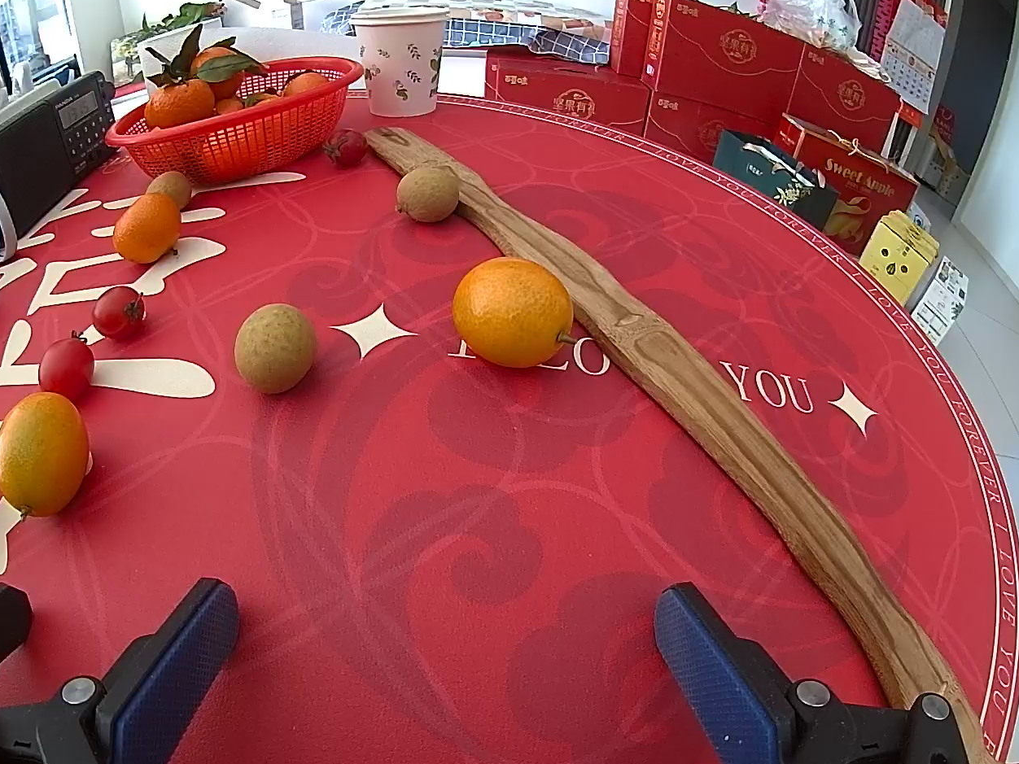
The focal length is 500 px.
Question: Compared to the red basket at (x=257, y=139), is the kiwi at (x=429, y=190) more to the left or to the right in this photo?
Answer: right

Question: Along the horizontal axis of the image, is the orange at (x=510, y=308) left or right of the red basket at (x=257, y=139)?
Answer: right

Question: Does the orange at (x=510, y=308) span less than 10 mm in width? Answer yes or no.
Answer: no

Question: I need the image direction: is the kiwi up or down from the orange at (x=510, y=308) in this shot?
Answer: up

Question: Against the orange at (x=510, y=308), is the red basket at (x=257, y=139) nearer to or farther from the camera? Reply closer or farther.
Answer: farther

